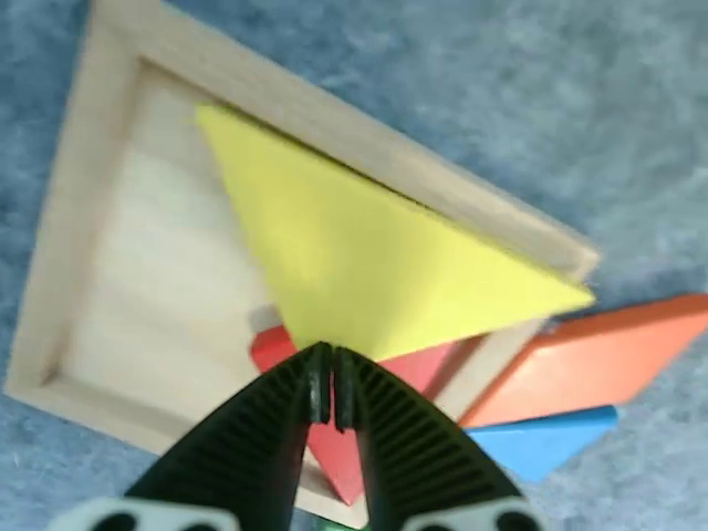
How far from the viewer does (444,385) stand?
138 millimetres

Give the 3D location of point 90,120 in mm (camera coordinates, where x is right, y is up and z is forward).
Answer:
(-59, 31, 108)

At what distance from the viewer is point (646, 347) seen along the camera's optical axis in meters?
0.13

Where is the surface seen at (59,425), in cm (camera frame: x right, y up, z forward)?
(-10.0, -5.2, 16.3)

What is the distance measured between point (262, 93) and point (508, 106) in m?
0.05

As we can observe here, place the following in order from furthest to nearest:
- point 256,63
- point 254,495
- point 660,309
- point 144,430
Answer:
point 144,430
point 660,309
point 256,63
point 254,495

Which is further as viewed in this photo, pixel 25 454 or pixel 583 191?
pixel 25 454

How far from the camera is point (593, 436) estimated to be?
0.14 m

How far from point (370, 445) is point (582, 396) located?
72 mm

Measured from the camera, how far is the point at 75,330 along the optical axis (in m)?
0.14

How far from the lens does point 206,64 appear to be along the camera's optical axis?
0.10 meters

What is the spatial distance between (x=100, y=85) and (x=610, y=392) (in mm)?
144

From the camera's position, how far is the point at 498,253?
0.353 feet

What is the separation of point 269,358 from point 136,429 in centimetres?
5.4

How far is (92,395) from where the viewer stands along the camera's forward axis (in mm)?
150

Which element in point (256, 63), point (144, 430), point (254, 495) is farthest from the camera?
point (144, 430)

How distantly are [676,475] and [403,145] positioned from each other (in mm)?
143

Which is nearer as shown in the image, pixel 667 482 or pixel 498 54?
pixel 498 54

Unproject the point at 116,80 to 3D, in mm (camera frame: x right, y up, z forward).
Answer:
(-52, 38, 103)

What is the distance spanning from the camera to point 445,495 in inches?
3.11

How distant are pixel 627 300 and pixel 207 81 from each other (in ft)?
0.38

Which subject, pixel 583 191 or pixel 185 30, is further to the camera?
pixel 583 191

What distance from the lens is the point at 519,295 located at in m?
0.11
